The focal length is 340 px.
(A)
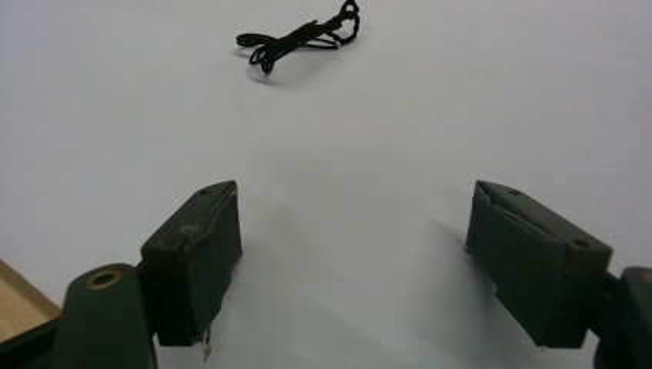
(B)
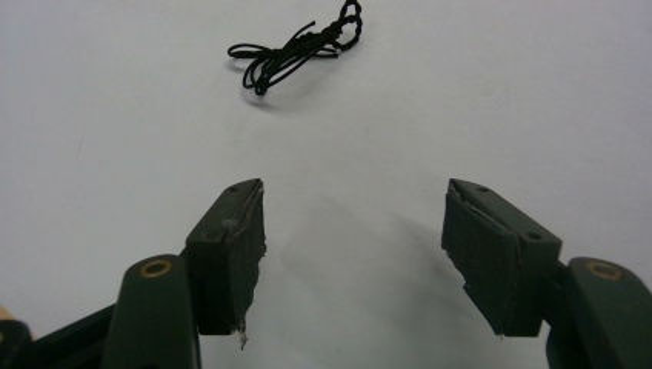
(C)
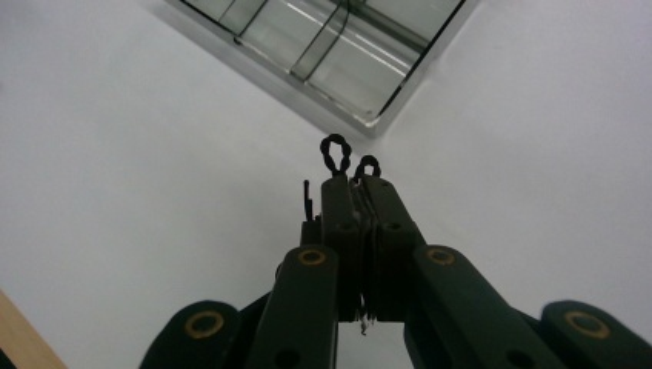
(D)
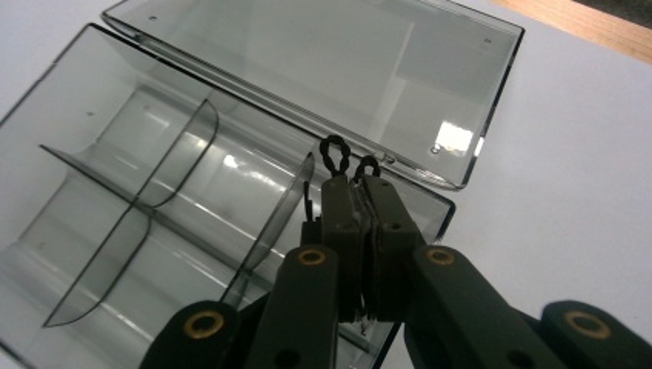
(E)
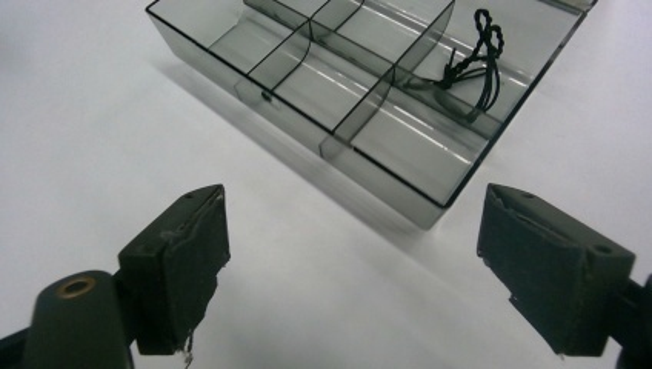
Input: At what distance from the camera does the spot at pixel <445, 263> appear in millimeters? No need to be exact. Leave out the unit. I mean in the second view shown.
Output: 115
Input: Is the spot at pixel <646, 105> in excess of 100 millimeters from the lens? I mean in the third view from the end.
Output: yes
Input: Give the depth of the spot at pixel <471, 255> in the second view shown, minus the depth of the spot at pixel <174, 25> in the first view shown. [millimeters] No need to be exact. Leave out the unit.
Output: -118
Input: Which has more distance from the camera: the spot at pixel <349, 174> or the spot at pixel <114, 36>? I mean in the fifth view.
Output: spot at pixel <114, 36>
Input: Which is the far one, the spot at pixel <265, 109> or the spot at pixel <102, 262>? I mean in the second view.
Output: spot at pixel <265, 109>
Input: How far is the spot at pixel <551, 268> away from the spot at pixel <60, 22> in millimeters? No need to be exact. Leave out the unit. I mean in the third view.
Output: 374
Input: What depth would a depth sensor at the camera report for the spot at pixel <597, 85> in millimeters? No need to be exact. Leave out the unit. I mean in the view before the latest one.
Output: 176
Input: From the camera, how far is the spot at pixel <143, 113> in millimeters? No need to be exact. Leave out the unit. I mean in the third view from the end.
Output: 235
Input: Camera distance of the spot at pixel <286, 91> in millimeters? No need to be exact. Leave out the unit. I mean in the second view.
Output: 155
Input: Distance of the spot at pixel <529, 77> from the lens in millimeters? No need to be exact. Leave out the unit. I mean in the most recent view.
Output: 188
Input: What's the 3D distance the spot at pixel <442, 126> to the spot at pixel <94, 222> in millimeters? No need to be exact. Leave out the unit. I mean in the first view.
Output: 137
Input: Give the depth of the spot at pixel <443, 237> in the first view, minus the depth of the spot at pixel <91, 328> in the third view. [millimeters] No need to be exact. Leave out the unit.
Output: -116
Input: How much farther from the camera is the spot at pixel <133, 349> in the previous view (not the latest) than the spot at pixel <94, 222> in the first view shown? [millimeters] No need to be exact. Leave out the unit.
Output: 38
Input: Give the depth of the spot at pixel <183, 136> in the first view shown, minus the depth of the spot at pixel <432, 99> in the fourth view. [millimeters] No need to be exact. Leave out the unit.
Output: -36
